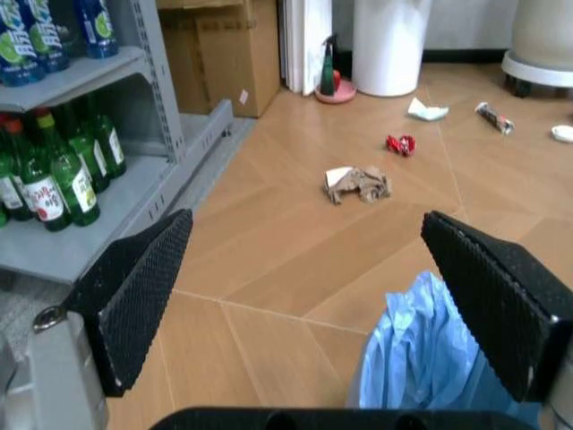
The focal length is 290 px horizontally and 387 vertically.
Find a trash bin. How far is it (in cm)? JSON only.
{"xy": [390, 27], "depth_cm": 131.6}
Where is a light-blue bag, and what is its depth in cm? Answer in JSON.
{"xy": [423, 362], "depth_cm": 36.0}
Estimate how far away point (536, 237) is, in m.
0.73
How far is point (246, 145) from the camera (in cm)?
119.2
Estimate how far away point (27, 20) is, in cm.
60.7
